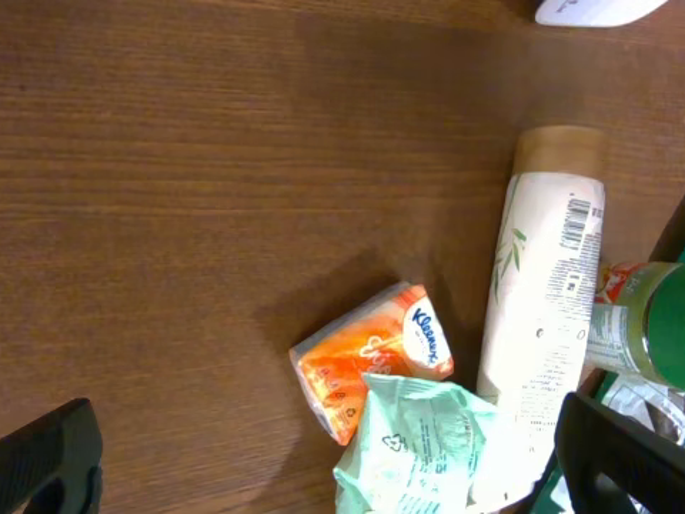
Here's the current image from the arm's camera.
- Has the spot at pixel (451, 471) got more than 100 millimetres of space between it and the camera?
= Yes
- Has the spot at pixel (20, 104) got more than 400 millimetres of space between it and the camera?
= No
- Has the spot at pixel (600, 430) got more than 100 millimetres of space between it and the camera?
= No
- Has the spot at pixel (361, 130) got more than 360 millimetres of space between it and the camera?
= No
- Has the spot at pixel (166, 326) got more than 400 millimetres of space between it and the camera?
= No
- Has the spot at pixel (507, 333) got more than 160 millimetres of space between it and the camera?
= Yes
